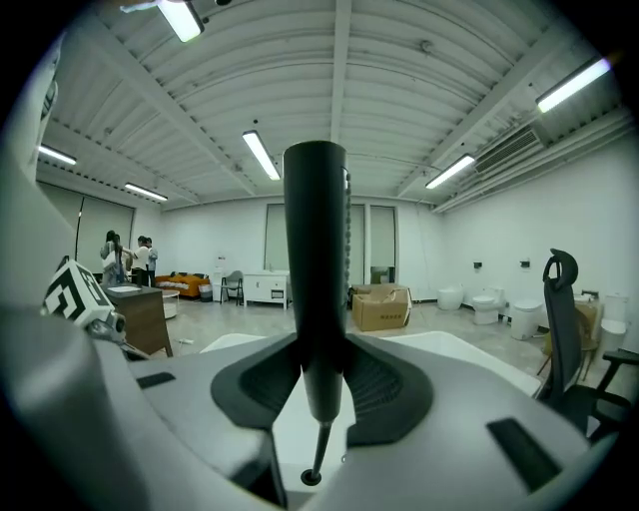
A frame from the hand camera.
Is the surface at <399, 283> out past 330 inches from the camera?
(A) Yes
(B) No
(B) No
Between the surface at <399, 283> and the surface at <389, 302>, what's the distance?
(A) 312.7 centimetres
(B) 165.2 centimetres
(B) 165.2 centimetres
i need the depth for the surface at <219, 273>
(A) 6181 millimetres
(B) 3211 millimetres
(B) 3211 millimetres
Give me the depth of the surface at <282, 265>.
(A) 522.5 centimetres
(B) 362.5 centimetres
(B) 362.5 centimetres
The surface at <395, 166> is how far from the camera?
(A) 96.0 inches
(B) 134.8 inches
(A) 96.0 inches
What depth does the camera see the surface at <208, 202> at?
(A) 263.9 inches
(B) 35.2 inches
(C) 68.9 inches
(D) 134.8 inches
(D) 134.8 inches
